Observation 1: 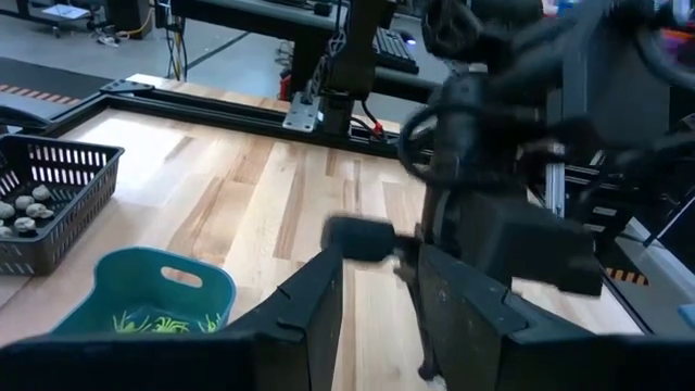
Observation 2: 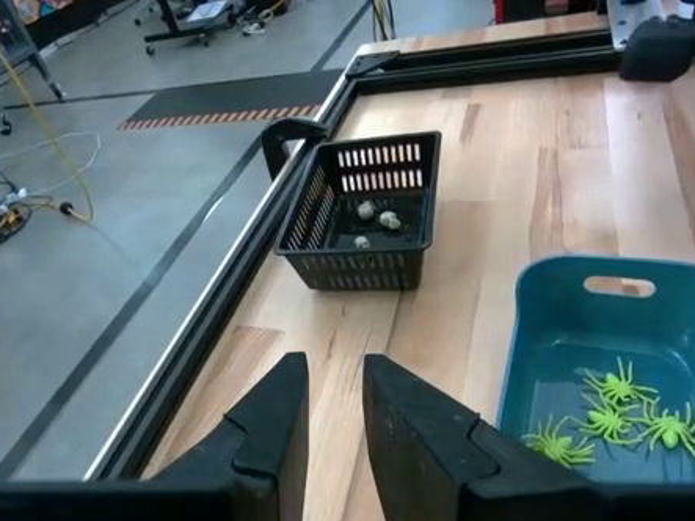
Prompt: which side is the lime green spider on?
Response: right

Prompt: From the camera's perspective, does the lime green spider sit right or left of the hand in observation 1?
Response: left

